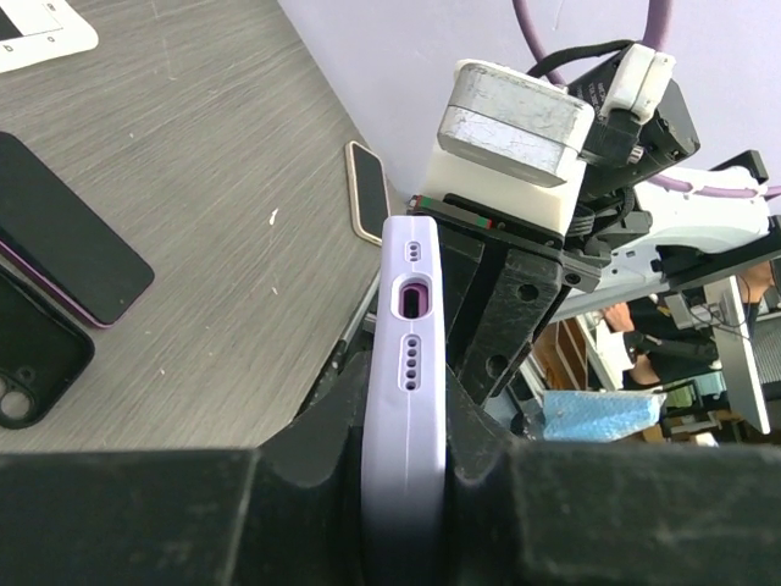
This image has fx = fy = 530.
I'd like to know the width of the lilac case near (404, 421). Report lengths in millimeters.

13 millimetres.

distance from camera to the lilac case near (404, 421), in millimeters?

84 millimetres.

